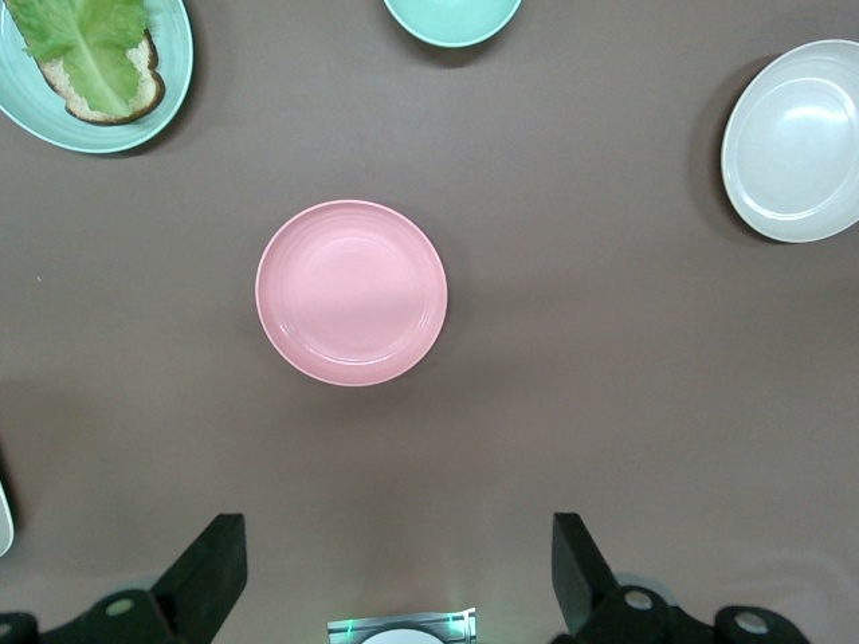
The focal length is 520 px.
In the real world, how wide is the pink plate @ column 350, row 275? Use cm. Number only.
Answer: 19.7
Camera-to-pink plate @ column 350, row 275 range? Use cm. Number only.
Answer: 55.7
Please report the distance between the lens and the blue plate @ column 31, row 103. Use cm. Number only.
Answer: 48.5
